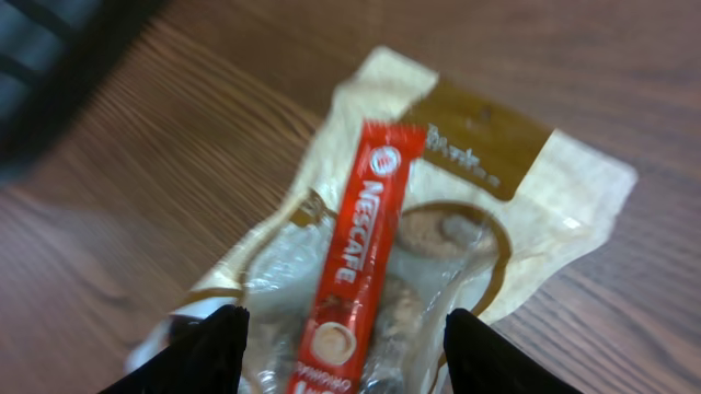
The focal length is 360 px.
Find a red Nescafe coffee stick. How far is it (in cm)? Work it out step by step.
Location: (342, 317)
Endpoints: (328, 253), (385, 269)
Size in the image = √((385 − 328)² + (269 − 253)²) = 59 px
Actual size ≈ 2.7 cm
Depth = focal length × actual size / size in the image = 360 × 2.7 / 59 = 16.5 cm
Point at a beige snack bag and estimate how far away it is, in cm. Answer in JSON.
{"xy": [517, 193], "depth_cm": 16.6}
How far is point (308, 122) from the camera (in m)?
0.224
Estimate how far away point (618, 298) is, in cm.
16.7
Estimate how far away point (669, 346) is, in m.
0.158
